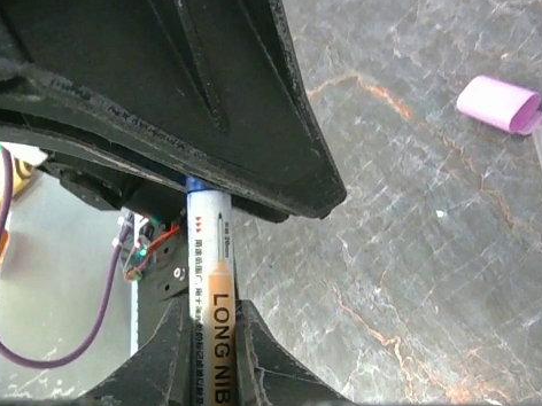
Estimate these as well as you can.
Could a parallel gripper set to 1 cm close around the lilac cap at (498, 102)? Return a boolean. False
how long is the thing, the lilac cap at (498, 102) 4.3 cm
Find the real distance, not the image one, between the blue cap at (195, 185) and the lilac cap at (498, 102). 22.9 cm
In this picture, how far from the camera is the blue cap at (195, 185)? 12.3 cm
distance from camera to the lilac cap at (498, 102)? 27.3 cm
